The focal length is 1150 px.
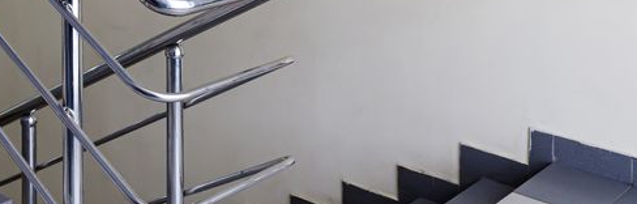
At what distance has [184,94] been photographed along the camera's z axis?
5.78ft

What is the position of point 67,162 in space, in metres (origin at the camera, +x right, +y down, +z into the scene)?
(-0.42, 0.10, 1.97)

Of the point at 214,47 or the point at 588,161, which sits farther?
the point at 214,47

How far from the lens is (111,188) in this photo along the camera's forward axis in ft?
16.2

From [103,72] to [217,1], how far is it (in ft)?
4.04

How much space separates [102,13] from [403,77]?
1509 mm

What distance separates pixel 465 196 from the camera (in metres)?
3.51

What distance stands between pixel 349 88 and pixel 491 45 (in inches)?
23.4

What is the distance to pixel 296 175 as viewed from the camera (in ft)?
13.7

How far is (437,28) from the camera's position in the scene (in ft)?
11.9

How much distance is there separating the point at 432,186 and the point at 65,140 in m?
1.98

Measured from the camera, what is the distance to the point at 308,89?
13.3 ft

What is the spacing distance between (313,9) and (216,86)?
2.13 meters

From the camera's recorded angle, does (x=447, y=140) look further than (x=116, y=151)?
No

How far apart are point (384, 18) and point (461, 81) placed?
0.34 metres

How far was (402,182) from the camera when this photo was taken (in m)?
3.82

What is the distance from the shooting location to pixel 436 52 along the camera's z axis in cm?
366

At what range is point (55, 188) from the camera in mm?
5329

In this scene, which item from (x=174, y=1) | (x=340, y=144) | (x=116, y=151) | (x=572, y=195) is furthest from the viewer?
(x=116, y=151)

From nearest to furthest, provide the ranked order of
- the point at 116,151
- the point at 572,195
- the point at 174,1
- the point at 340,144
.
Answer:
the point at 174,1 < the point at 572,195 < the point at 340,144 < the point at 116,151

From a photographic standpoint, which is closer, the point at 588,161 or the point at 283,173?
the point at 588,161

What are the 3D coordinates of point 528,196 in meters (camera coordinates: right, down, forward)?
(0.61, 0.28, 3.33)

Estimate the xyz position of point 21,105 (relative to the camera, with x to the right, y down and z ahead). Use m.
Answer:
(-0.82, 0.01, 3.25)
